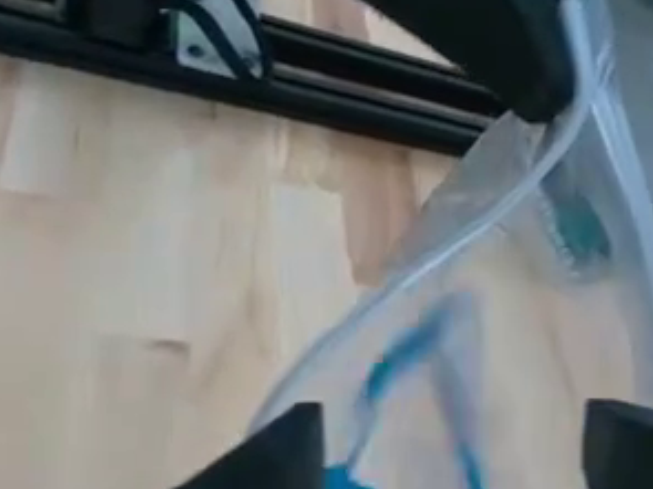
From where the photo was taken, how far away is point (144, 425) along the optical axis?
300 mm

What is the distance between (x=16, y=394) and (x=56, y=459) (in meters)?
0.03

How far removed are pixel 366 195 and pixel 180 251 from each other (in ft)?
0.42

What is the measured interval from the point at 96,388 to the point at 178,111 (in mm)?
184

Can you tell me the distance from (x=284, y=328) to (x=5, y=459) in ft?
0.44

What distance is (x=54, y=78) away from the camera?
0.41 metres

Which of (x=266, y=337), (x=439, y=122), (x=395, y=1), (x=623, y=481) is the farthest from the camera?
(x=439, y=122)

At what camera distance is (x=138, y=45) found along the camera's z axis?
41.8 cm

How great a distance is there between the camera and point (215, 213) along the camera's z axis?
388 millimetres

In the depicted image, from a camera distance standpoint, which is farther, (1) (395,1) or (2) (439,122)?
(2) (439,122)

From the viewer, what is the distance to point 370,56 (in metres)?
0.50

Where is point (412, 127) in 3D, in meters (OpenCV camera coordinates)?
(0.058, -0.077, 0.481)

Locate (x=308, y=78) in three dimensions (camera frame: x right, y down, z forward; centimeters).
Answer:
(-1.0, -10.6, 47.4)

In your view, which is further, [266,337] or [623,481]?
[266,337]

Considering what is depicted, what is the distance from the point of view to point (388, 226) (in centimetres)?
42.9

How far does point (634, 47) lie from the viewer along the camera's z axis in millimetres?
2565

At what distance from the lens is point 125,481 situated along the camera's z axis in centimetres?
28.2

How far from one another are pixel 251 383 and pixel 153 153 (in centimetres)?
14.5

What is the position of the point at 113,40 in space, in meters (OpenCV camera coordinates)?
(-0.115, -0.111, 0.416)

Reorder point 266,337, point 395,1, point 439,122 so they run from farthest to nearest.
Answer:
1. point 439,122
2. point 266,337
3. point 395,1

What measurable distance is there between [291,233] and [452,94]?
0.19m

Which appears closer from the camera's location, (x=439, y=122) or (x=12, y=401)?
(x=12, y=401)

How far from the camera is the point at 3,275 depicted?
12.72 inches
